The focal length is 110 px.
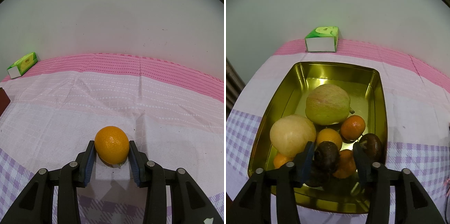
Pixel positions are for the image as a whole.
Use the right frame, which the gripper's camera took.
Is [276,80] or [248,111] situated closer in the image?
[248,111]

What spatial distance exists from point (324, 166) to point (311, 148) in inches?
0.90

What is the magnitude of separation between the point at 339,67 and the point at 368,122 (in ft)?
0.388

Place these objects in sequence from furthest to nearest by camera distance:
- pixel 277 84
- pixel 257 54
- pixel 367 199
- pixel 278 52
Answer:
pixel 257 54, pixel 278 52, pixel 277 84, pixel 367 199

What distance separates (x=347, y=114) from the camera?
0.469 feet

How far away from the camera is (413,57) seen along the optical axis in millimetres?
329

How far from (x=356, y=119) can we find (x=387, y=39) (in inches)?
15.54

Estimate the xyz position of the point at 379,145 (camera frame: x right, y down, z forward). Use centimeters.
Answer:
(5.3, 4.2, 12.3)

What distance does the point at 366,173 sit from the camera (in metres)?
0.065

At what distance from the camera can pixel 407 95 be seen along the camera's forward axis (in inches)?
8.65

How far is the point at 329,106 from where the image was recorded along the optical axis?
0.424ft

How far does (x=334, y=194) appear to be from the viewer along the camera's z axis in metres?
0.121

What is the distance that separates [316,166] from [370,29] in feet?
1.500

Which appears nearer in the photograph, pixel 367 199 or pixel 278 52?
pixel 367 199

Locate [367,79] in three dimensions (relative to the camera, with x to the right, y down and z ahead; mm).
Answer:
(62, -69, 212)

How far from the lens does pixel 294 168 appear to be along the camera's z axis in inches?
2.62

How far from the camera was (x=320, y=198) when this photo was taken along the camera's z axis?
0.116m
